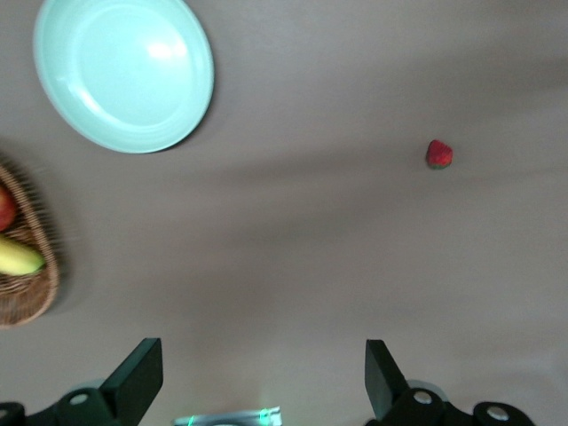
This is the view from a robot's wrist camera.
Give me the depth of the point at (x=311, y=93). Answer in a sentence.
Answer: It's about 44 cm away.
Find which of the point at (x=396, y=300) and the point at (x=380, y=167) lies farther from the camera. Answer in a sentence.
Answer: That would be the point at (x=396, y=300).
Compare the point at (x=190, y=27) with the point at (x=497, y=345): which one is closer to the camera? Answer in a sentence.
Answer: That would be the point at (x=190, y=27).
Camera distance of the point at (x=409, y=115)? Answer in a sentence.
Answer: I'd estimate 45 cm.
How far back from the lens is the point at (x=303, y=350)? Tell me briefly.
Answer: Somewhere near 58 cm.
